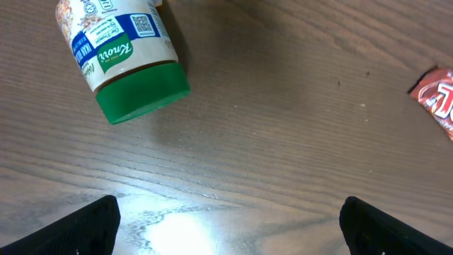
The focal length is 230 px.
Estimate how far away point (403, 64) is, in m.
0.263
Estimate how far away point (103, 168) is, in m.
0.206
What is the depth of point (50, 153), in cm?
19.7
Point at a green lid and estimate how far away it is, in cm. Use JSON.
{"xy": [150, 88], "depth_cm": 15.2}
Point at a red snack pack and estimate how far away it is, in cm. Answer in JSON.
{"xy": [432, 92], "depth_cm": 25.6}
